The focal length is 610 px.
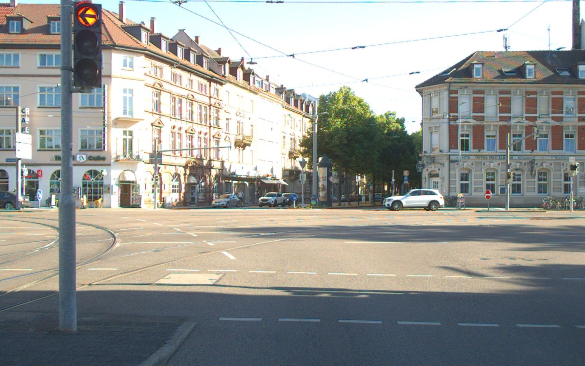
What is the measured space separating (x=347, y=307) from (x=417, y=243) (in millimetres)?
9261

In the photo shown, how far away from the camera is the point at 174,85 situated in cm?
6575

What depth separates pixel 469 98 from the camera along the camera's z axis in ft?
188

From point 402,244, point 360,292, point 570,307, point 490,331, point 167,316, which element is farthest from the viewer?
point 402,244

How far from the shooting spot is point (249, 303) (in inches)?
311

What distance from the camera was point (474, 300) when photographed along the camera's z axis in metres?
8.35

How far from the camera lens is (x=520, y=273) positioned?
11104mm

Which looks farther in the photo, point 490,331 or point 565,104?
point 565,104

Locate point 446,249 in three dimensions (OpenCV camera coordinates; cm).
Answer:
(376, 155, 1479)

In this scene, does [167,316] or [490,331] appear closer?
[490,331]

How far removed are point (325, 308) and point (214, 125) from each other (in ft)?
224

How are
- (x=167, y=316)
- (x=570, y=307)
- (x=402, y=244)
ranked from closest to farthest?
(x=167, y=316) < (x=570, y=307) < (x=402, y=244)

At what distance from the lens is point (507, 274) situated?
10.9 meters

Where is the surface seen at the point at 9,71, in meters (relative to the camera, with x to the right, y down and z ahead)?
(-26.33, -9.90, 58.33)

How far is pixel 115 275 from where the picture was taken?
33.6ft

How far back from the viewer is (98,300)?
26.0 feet

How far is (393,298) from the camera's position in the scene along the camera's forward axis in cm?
834

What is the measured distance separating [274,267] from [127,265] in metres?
2.67

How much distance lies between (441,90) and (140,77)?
94.4 ft

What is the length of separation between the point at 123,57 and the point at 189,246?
47.0 metres

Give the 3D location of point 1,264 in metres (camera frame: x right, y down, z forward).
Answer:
(-5.44, 1.44, 11.71)

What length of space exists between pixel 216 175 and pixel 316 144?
47.6ft

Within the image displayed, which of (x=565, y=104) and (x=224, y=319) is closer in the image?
(x=224, y=319)
